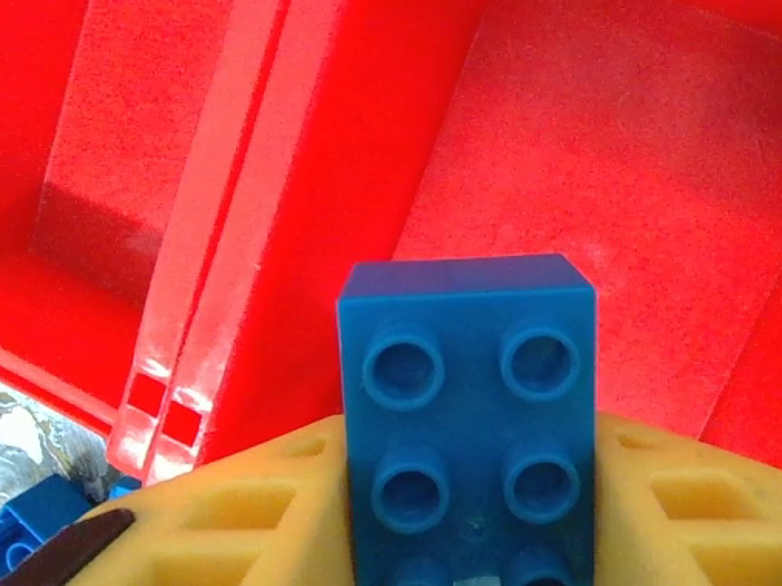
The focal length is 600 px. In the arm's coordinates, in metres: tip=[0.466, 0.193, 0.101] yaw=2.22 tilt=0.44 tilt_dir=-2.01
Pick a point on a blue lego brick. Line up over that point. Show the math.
Blue lego brick: pixel (468, 415)
Where the gripper would land: (473, 444)
Gap right in the picture ~ 0.003 m
Gap up in the picture ~ 0.012 m
Picture right, in the arm's axes = (cos(yaw), sin(yaw)) = (cos(2.22), sin(2.22)) = (-0.605, 0.797)
Picture up, in the arm's axes = (-sin(yaw), cos(yaw)) = (-0.797, -0.605)
Move = gap right * picture right + gap up * picture up = 0.003 * (-0.605, 0.797) + 0.012 * (-0.797, -0.605) = (-0.011, -0.005) m
Goal = tip + move = (0.466, 0.193) + (-0.011, -0.005) = (0.455, 0.188) m
Length of the move = sqrt((-0.011)**2 + (-0.005)**2) = 0.012 m
Lined up before moving (within 0.02 m)? 0.012 < 0.02, so yes
